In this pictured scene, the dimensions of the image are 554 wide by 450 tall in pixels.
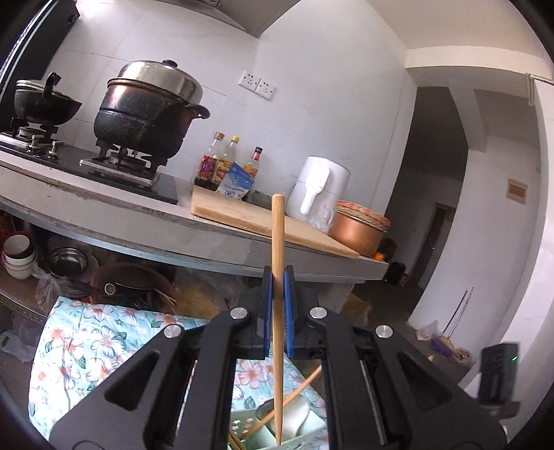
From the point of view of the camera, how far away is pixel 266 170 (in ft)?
3.294

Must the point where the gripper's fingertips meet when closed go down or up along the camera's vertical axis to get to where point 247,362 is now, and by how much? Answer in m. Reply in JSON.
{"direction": "down", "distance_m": 0.276}

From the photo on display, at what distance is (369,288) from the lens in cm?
313.6

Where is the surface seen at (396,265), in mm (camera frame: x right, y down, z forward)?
(2659, 1009, 4169)

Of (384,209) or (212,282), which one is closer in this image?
(212,282)

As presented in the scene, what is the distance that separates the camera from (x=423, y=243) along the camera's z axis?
398.3 cm

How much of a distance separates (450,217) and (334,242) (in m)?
4.847

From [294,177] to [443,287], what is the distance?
7.605 feet

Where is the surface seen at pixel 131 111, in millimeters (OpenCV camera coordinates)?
(-315, -234, 332)

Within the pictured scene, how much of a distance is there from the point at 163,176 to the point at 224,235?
1.434 ft

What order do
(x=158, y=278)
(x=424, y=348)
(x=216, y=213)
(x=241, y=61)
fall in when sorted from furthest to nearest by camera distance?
(x=424, y=348)
(x=241, y=61)
(x=158, y=278)
(x=216, y=213)

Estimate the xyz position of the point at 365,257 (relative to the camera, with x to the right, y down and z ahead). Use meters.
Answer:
(0.300, 0.128, 0.687)

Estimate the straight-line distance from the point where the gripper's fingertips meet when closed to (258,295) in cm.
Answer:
3.7

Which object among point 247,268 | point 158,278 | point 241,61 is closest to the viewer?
point 247,268

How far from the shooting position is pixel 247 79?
2.685 ft

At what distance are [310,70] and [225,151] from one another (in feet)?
2.217

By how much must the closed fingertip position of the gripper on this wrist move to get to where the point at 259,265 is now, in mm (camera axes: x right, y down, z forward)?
(-40, 60, 308)

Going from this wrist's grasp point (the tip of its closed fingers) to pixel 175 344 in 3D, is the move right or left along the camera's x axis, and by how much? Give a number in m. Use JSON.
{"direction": "left", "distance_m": 0.036}

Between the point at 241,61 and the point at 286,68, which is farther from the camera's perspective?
the point at 286,68

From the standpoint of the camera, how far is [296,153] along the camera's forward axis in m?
1.059

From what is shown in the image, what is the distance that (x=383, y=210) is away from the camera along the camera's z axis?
1605 millimetres

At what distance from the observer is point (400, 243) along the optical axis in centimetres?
438.0

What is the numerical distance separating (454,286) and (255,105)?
8.851ft

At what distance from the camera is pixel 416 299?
329.6cm

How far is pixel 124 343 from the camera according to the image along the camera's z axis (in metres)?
0.272

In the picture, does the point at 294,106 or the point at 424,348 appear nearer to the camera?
the point at 294,106

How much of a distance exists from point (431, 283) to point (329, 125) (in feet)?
7.553
